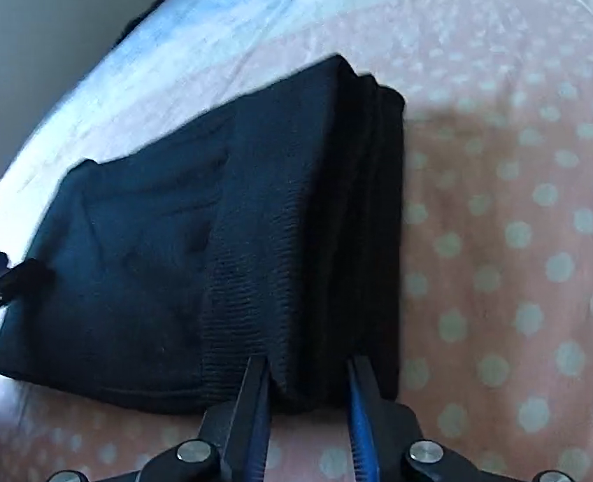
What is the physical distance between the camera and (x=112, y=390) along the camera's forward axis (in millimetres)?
176

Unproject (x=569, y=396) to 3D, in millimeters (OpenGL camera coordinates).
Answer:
(76, -42, -95)

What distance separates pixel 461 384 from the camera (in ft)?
0.38

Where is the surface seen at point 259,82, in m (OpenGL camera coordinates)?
(-0.031, 0.135, -0.346)

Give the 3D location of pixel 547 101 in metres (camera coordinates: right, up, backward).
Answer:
(0.113, 0.065, -0.164)

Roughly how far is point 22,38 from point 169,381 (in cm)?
211.4

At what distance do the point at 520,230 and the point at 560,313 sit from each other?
0.03 meters

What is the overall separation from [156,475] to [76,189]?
0.890 ft

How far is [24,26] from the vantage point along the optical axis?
61.08 inches

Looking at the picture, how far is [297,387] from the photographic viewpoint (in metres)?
0.12

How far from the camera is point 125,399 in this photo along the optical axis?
0.565ft

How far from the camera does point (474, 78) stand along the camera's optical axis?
202 millimetres

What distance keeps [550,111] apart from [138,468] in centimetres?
23.8

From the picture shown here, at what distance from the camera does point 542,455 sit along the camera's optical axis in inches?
3.56

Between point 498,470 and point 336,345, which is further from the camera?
point 336,345

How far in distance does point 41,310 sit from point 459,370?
9.45 inches

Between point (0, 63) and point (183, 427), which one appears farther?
point (0, 63)

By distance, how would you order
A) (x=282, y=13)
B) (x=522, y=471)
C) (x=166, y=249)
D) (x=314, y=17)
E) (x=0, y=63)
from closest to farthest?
(x=522, y=471) < (x=166, y=249) < (x=314, y=17) < (x=282, y=13) < (x=0, y=63)

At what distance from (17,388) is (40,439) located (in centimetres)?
6.6

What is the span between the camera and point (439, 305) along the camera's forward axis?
133 millimetres

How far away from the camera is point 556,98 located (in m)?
0.16

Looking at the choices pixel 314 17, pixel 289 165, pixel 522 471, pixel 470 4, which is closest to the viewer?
pixel 522 471

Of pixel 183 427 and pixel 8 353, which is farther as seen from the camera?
pixel 8 353
